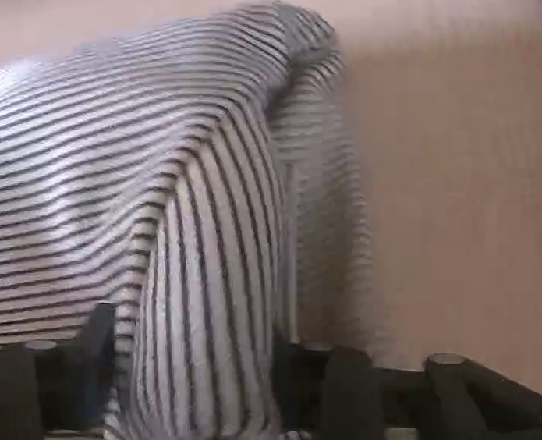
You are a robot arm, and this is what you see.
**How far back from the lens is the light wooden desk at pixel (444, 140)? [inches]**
8.1 inches or so.

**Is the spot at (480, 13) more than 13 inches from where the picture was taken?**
No

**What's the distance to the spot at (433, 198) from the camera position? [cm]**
About 19.4 centimetres.

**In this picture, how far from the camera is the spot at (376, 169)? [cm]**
It's about 20.3 centimetres away.

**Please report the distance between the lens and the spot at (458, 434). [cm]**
I'd say 6.9 centimetres.

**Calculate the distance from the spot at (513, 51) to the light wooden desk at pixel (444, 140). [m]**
Around 0.063 metres, point to point.

